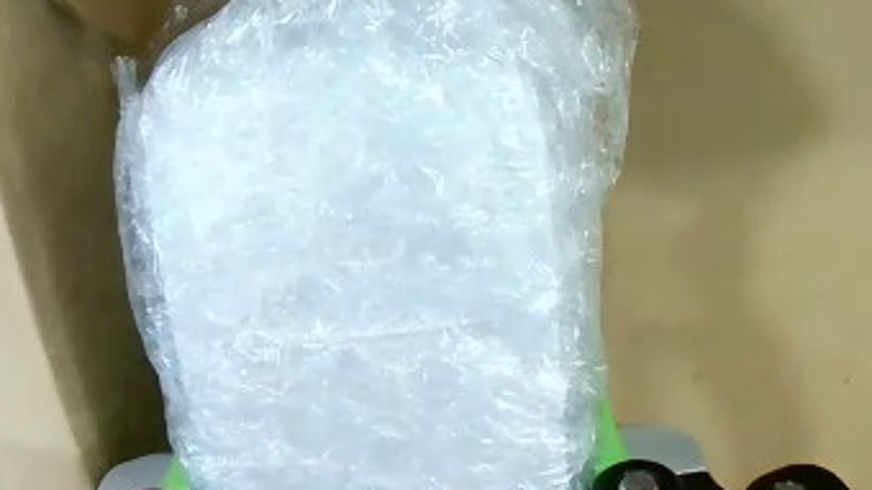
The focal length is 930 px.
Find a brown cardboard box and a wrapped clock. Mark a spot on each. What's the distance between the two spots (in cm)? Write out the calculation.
Brown cardboard box: pixel (845, 3), depth ≈ 17.5 cm
Wrapped clock: pixel (388, 316), depth ≈ 10.3 cm
Difference in the image plane ≈ 10.4 cm
Depth difference = 17.5 - 10.3 = 7.2 cm
Distance = √(difference in the image plane² + depth difference²) = √(10.4² + 7.2²) = 12.6 cm
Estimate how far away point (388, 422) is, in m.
0.104
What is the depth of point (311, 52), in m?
0.101
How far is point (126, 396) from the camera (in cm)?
13.4
